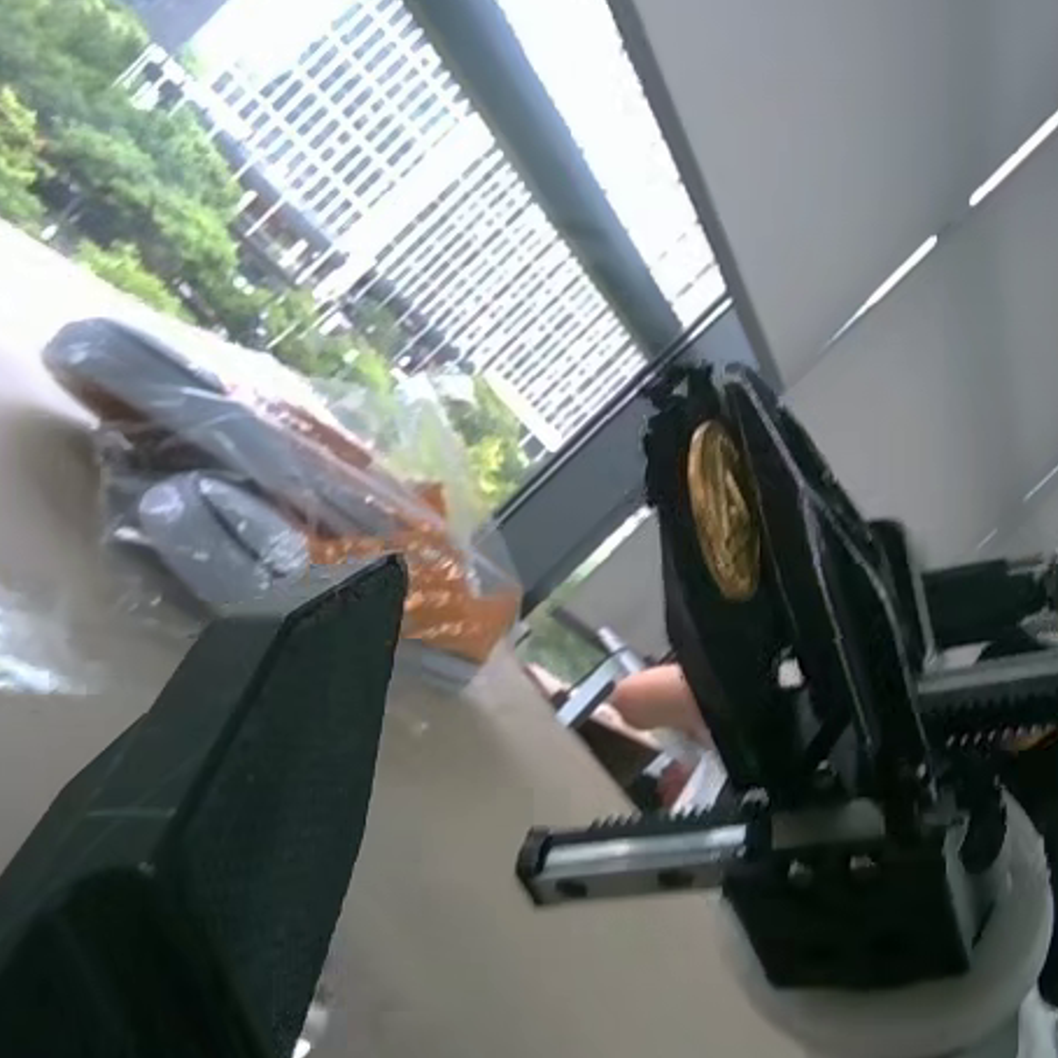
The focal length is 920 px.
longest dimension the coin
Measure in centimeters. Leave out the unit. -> 2.7
